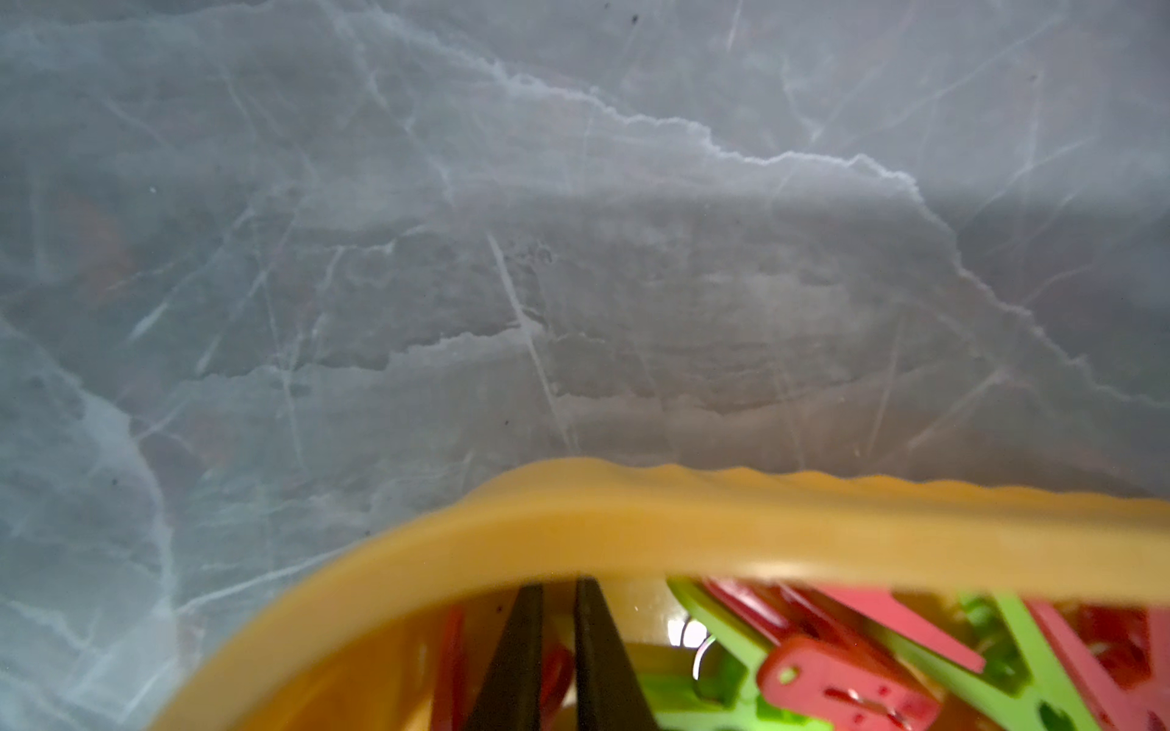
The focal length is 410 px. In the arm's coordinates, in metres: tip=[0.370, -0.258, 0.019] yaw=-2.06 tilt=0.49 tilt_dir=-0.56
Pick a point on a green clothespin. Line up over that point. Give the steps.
Green clothespin: at (1025, 694)
Going straight down, the gripper lands at: (566, 599)
Gap right in the image ≈ 0.096 m
Gap up in the image ≈ -0.015 m
Image right, in the arm's axes = (cos(yaw), sin(yaw)) = (cos(-2.06), sin(-2.06)) = (-0.470, -0.883)
Image up, in the arm's axes = (-sin(yaw), cos(yaw)) = (0.883, -0.470)
Move = gap right × image right + gap up × image up = 0.096 × (-0.470, -0.883) + (-0.015) × (0.883, -0.470) = (-0.058, -0.078) m
Goal = tip + move = (0.370, -0.258) + (-0.058, -0.078) = (0.312, -0.336) m
Length of the move = √((-0.058)² + (-0.078)²) = 0.097 m
Lined up before moving (within 0.02 m)? 0.097 ≥ 0.02, so no
